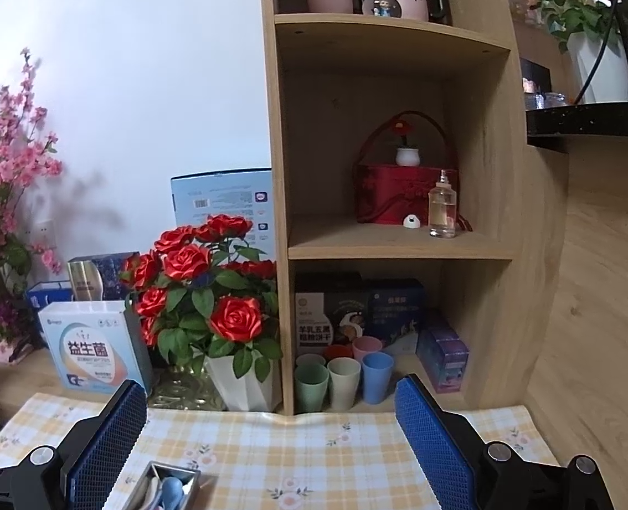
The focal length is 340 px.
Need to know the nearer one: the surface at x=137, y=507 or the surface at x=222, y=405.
the surface at x=137, y=507
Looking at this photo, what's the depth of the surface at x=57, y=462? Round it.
~0.05 m
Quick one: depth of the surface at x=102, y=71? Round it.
~0.76 m
